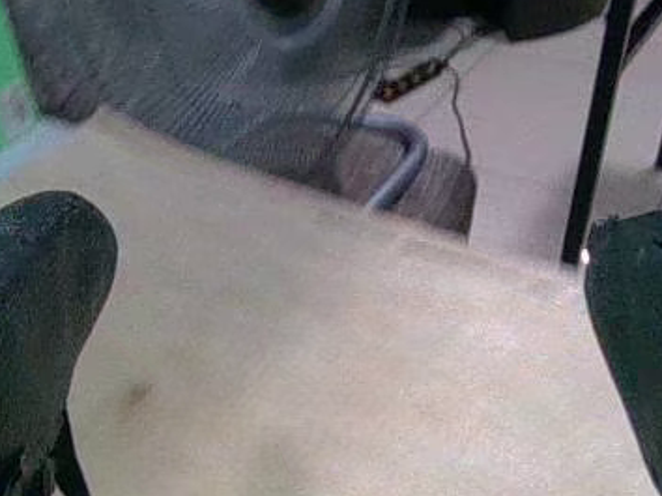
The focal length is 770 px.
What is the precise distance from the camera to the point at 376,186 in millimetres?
788

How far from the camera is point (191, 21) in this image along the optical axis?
52.2 centimetres

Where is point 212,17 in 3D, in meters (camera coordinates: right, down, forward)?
(-0.086, -0.166, 0.535)

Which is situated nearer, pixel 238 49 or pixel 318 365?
pixel 318 365

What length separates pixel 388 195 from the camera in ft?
2.52

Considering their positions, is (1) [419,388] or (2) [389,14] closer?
(1) [419,388]

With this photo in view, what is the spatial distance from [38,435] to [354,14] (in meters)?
0.62

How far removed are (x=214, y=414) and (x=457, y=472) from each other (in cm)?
7.9

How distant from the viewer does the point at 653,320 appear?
0.09 metres

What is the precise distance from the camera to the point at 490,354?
26.5 cm

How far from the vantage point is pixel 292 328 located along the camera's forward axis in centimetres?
28.1

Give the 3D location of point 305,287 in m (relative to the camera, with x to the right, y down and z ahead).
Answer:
(-0.010, 0.015, 0.297)

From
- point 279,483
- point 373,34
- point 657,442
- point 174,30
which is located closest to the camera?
point 657,442

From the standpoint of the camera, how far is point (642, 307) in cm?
8.9

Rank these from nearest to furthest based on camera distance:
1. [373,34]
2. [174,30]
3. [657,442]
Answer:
[657,442]
[174,30]
[373,34]

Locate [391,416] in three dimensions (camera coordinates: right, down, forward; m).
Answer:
(0.019, 0.053, 0.248)

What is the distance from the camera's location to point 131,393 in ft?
0.86

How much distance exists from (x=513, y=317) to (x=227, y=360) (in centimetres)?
10.2

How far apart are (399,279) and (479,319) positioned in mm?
35

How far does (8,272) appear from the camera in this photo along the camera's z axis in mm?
72

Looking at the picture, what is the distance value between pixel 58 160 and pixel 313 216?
0.14 metres

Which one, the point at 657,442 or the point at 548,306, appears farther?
the point at 548,306

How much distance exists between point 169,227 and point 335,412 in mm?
126
